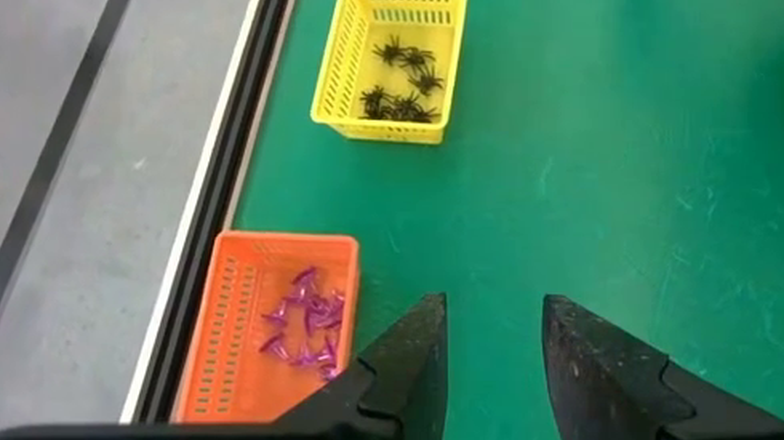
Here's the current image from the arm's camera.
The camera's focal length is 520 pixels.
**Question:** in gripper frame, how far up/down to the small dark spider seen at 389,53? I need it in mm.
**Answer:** Up: 42 millimeters

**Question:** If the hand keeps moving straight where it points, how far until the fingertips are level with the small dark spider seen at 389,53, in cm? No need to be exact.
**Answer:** 42 centimeters

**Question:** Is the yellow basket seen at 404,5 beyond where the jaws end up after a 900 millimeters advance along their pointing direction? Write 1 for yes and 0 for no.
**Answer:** 0

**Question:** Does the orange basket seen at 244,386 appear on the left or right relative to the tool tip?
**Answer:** Left

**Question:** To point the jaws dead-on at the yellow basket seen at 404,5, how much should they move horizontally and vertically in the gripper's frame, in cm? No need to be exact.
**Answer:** Left: 5 centimeters, up: 8 centimeters

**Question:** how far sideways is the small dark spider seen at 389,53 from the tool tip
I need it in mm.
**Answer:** Left: 69 millimeters

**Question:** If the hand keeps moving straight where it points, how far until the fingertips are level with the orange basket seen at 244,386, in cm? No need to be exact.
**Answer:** 25 centimeters

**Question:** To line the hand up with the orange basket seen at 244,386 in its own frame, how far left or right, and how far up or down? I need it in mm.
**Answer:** Left: 175 millimeters, down: 205 millimeters

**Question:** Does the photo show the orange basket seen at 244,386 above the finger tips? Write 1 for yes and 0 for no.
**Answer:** 0

